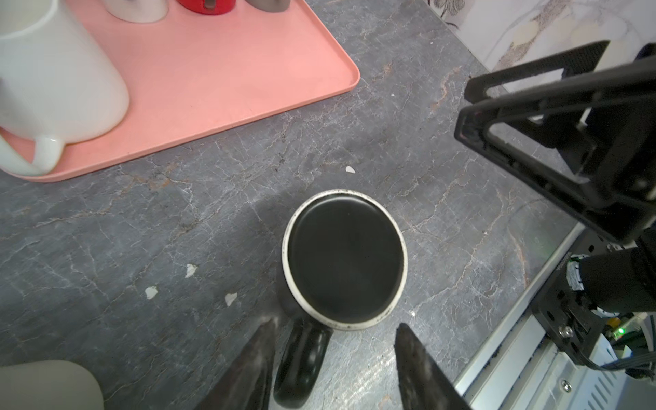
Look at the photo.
Reading the objects left to right like words in a sentence, does the handle at (x=299, y=368) come before or after the white mug at (x=65, y=98)? after
If the handle at (x=299, y=368) got shoved away from the white mug at (x=65, y=98), would it move to the right from the camera's view? yes
Facing the same way as the lens, would the pink tray at (x=213, y=73) be off to your left or right? left
